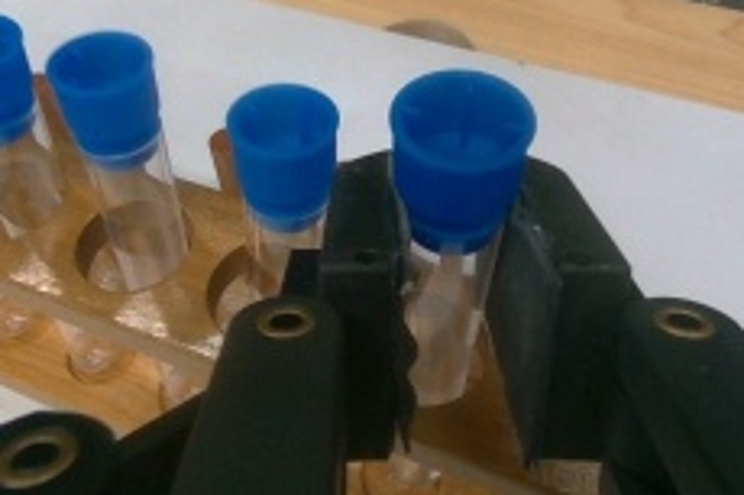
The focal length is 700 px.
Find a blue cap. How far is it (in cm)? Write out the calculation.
Location: (283, 118)
Edges: (283, 85), (283, 231)
Span in the image = 231 - 85 = 146 px
Real span ≈ 1.9 cm
Depth = focal length * real span / span in the image = 700 * 1.9 / 146 = 9.1 cm
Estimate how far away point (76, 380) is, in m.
0.19
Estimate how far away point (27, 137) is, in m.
0.13
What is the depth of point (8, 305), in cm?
20.7
